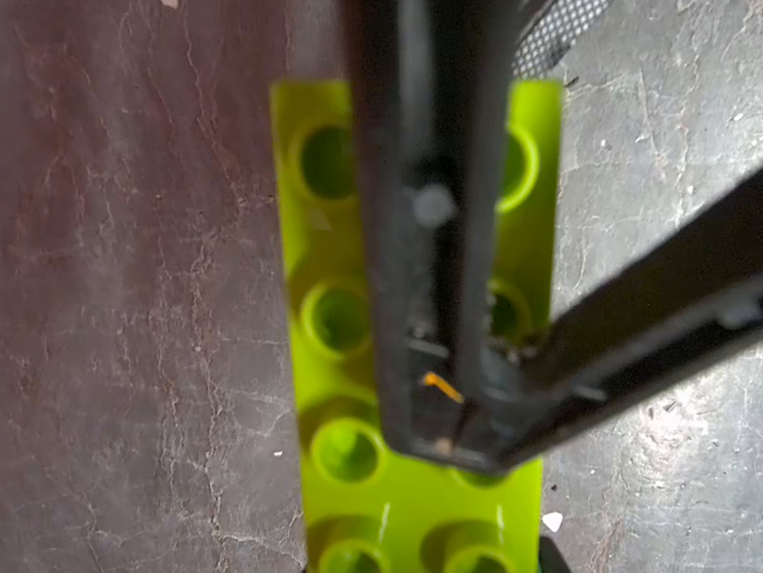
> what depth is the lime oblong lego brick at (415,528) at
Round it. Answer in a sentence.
The lime oblong lego brick at (415,528) sits about 3 in away.
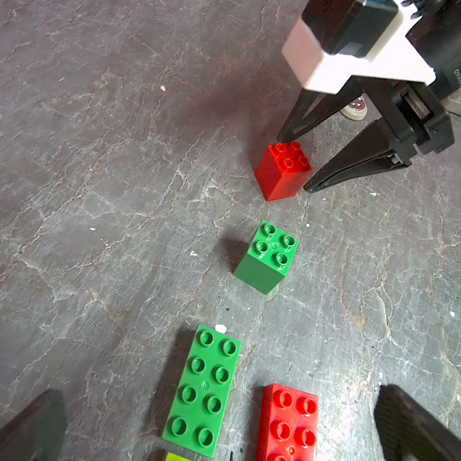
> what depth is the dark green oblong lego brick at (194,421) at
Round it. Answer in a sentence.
The dark green oblong lego brick at (194,421) sits about 7 in away.
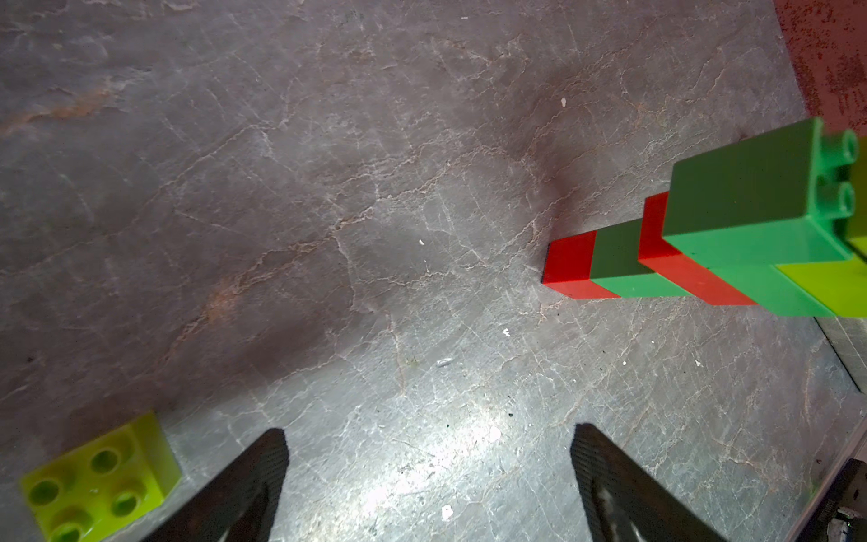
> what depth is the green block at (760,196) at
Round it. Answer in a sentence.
The green block at (760,196) sits about 4 in away.
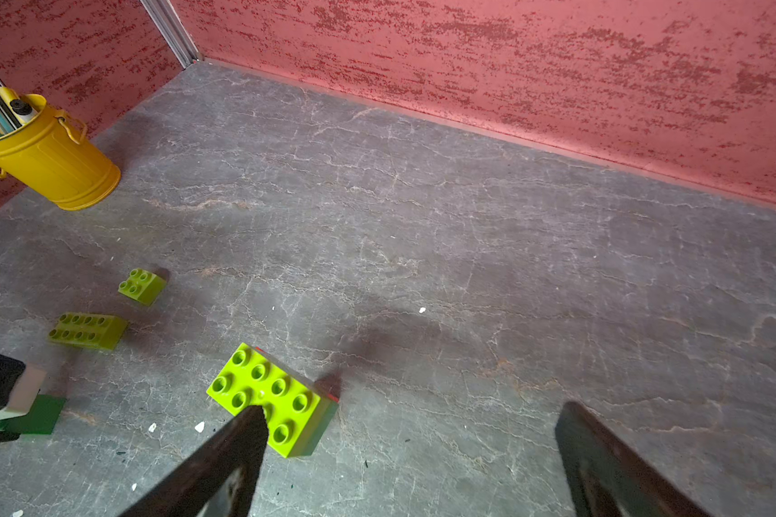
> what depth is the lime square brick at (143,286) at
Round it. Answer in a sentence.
The lime square brick at (143,286) sits about 14 in away.
